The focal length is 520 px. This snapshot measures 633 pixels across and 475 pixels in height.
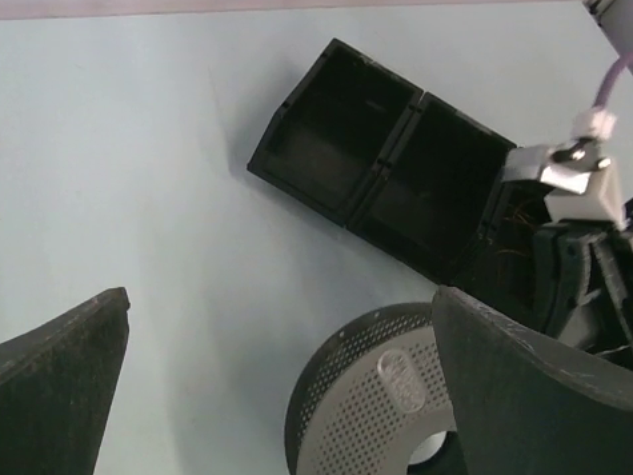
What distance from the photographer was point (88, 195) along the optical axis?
1.676 ft

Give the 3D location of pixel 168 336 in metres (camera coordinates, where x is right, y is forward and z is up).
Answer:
(-0.137, 0.474, -0.092)

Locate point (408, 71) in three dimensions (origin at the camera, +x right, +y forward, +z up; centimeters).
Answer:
(12.5, 71.8, 22.6)

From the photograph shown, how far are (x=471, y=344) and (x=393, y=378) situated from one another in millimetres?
204

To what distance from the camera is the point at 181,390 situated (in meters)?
0.456

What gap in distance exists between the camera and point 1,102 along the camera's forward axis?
528 millimetres

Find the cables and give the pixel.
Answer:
(513, 216)

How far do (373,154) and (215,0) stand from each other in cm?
28.7

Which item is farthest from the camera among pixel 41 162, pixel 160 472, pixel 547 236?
pixel 41 162

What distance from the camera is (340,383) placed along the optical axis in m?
0.313

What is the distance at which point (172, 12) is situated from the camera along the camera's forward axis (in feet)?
2.132

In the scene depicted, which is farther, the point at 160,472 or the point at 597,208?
the point at 160,472

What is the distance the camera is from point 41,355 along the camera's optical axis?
95mm

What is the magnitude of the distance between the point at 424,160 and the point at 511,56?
0.276 m

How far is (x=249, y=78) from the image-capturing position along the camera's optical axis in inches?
25.01

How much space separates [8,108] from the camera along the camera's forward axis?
528 millimetres

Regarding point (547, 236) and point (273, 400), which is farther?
point (273, 400)

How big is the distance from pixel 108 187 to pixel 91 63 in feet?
0.548
